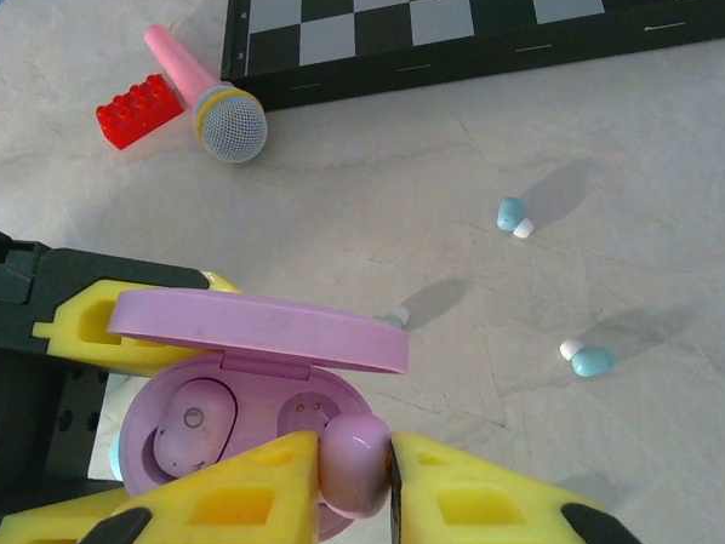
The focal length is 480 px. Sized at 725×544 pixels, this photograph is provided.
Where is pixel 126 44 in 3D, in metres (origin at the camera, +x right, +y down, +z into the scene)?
(-0.220, -0.213, 0.436)

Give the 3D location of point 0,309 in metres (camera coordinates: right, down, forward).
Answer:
(-0.082, 0.009, 0.104)

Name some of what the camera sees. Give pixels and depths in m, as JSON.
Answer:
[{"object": "red brick", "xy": [141, 110], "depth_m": 0.378}, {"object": "checkerboard", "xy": [450, 22], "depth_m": 0.321}, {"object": "table", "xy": [547, 131], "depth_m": 0.326}, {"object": "toy microphone", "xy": [200, 95], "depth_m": 0.330}]

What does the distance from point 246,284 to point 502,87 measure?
9.01 inches

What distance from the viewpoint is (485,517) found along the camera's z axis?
0.234 feet

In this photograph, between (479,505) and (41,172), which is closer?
(479,505)

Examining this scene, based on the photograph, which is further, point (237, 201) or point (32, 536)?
point (237, 201)

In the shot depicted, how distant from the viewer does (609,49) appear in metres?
0.325

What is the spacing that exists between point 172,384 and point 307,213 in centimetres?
24.1

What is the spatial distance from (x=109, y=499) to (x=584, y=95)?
35.3cm

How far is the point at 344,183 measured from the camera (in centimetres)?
34.1

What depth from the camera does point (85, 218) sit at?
374 mm

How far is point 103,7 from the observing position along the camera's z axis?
461mm

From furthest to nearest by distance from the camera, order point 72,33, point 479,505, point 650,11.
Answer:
point 72,33
point 650,11
point 479,505

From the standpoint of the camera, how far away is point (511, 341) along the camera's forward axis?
0.929ft

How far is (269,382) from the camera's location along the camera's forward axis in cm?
10.9

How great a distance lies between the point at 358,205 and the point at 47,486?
24.7cm

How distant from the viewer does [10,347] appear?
103 mm
